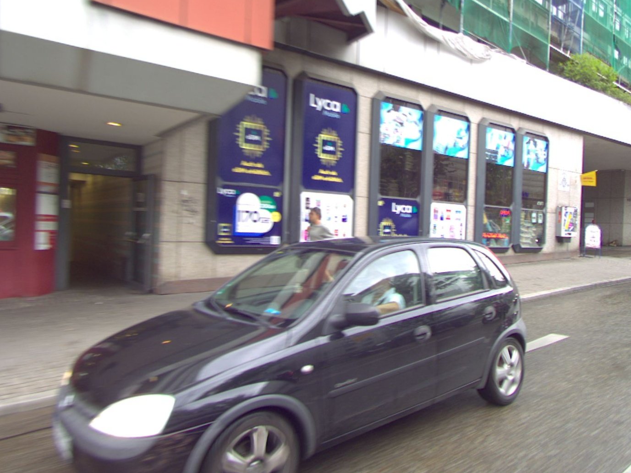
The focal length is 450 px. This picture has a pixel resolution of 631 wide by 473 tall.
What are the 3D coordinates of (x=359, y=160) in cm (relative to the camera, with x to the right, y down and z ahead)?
(108, -176, 1091)

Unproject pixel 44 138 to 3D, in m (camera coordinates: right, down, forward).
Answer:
(-4.75, -1.66, 8.12)

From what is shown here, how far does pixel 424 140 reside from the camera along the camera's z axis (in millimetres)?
11771

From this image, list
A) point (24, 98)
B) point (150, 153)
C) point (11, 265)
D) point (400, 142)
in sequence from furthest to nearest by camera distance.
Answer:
point (400, 142) → point (150, 153) → point (11, 265) → point (24, 98)

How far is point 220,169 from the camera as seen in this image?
29.3 ft

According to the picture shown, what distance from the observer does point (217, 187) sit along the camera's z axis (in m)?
8.84

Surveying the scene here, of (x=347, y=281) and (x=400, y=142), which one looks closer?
(x=347, y=281)

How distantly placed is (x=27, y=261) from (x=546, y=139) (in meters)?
14.8

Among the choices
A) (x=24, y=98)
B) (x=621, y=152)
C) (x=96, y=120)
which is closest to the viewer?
(x=24, y=98)

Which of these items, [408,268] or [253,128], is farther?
[253,128]

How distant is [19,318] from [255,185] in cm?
453

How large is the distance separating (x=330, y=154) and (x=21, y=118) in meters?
5.78

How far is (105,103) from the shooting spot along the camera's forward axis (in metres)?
6.21

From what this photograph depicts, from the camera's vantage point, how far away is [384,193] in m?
11.2

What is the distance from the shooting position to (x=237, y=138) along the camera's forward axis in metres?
9.09

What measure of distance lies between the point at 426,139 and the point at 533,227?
5439 mm

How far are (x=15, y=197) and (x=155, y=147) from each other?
2.46m

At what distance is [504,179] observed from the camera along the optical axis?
14.2 meters

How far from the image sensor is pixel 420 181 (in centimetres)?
1179

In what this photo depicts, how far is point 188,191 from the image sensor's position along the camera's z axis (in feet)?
28.8

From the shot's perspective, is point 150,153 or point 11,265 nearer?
point 11,265

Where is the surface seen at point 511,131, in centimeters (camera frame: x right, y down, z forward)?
(605, -311, 1377)

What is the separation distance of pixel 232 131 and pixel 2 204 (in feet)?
13.5
